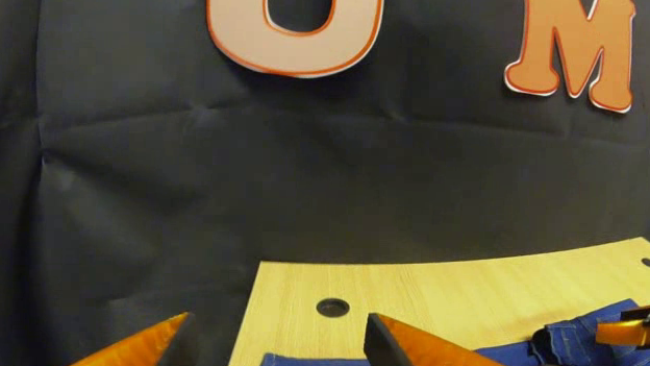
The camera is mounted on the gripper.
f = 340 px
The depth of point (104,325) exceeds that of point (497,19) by 7.8 centimetres.
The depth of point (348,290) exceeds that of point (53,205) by 20.2 centimetres.
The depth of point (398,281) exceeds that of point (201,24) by 18.4 centimetres.
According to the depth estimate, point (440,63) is 48.3 centimetres from the camera.
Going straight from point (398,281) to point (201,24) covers 65.6 centimetres.
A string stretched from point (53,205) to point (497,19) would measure 81.3 centimetres.
